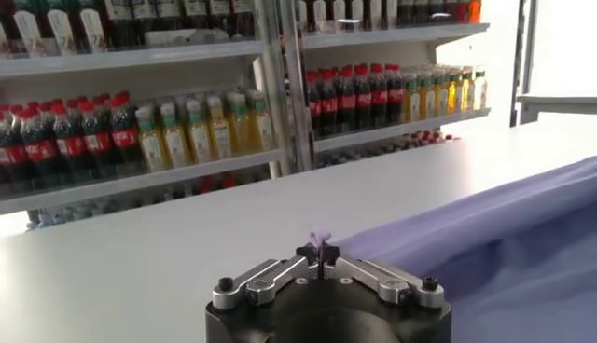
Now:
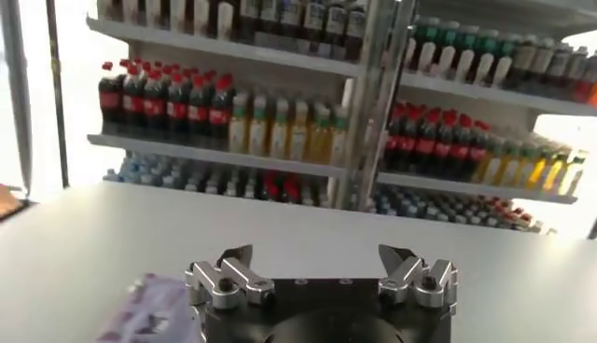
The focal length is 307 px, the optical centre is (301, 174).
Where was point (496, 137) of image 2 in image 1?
[408, 74]
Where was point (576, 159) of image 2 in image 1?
[478, 74]
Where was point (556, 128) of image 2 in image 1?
[453, 54]
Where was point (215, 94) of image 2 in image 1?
[113, 115]
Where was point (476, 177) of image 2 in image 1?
[403, 117]
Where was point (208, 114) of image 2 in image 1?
[111, 138]
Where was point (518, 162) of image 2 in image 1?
[433, 91]
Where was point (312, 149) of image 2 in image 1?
[240, 140]
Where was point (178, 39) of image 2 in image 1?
[45, 64]
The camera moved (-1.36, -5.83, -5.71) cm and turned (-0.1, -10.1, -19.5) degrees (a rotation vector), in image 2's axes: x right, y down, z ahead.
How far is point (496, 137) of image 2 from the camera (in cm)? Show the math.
Match in image 1: (408, 74)
Lens distortion: small
Without the rotation = (408, 74) rotated by (0.1, 10.1, 19.5) degrees = (504, 119)
Disparity in y = 119 - 137 = -18 px
Pixels from centre = 119 - 174 = -55 px
Depth = (focal length * move down - pixels from centre * move ahead) / disparity = (307 * (-5.83) - (-55) * (-5.71)) / (-18) = (-1789.81 - 314.05) / (-18) = -2103.86 / (-18) = 116.9 cm
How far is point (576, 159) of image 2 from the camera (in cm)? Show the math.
Match in image 1: (478, 74)
Lens distortion: small
Without the rotation = (478, 74) rotated by (0.1, 10.1, 19.5) degrees = (587, 143)
Disparity in y = 143 - 159 = -16 px
Pixels from centre = 143 - 174 = -31 px
Depth = (focal length * move down - pixels from centre * move ahead) / disparity = (307 * (-5.83) - (-31) * (-5.71)) / (-16) = (-1789.81 - 177.01) / (-16) = -1966.82 / (-16) = 122.9 cm
